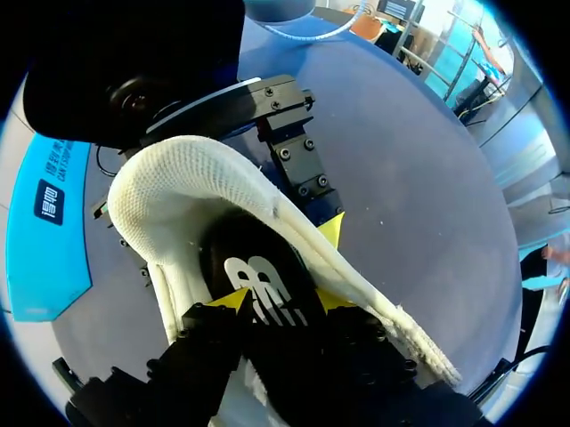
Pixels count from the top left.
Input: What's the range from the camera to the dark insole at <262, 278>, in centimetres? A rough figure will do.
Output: 11 cm
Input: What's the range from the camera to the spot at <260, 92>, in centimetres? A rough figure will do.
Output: 7 cm
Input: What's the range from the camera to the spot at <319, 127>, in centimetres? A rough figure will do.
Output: 18 cm
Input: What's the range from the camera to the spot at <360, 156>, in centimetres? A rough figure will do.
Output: 17 cm
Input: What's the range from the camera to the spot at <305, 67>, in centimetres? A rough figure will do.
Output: 21 cm
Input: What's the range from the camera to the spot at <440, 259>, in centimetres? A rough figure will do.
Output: 14 cm
